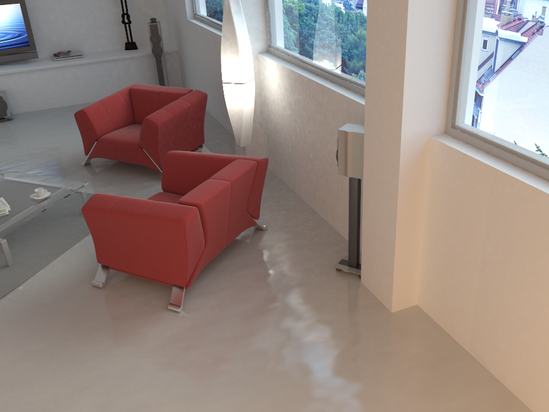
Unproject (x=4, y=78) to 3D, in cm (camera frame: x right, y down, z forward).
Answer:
(-394, -186, 809)

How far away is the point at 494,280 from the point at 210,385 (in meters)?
1.68

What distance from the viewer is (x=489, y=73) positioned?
9.36ft

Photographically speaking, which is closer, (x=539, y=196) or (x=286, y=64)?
(x=539, y=196)

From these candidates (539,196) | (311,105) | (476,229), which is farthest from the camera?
(311,105)

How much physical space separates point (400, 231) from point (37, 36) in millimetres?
7352

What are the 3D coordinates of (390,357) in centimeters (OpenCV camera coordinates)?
(69, 90, 333)

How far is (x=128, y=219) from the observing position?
3.74m

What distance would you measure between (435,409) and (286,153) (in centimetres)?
302

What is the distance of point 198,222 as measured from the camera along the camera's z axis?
3694 mm

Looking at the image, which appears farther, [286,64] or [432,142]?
[286,64]

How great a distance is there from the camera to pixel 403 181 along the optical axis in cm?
328

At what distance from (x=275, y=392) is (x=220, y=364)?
408 mm

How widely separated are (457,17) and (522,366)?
186 cm

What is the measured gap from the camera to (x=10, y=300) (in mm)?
4052

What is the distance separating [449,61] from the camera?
305 cm

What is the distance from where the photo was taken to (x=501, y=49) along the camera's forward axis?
2740 mm

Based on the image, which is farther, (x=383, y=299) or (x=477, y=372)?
(x=383, y=299)

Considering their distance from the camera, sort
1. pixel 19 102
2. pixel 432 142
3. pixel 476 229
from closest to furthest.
pixel 476 229 < pixel 432 142 < pixel 19 102

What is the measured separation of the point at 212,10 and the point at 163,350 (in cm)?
496

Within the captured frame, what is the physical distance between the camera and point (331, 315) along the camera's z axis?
12.2 ft

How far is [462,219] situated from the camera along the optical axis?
10.2 feet

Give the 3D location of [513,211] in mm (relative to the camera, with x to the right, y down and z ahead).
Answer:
(1172, 24, 2726)
